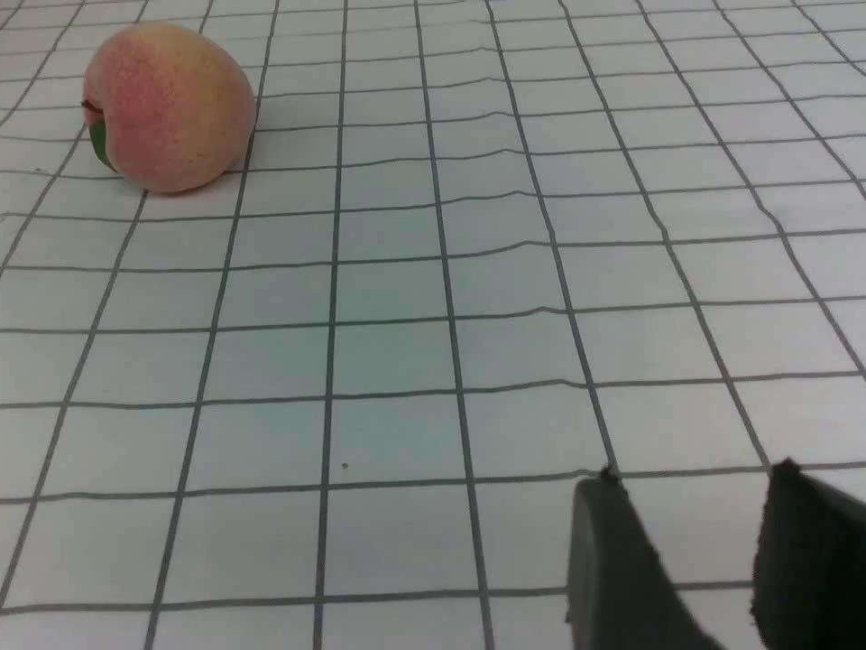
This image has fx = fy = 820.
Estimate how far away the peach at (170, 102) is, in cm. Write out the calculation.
Real size ≈ 7.5 cm
Edges: (125, 179), (209, 39)
Size in the image = sqrt((209 - 125)^2 + (179 - 39)^2) = 163 px
Distance = focal length * real size / size in the image = 820 * 7.5 / 163 = 37.7 cm
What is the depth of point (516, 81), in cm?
47.0
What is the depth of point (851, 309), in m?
0.314
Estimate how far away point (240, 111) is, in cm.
38.5
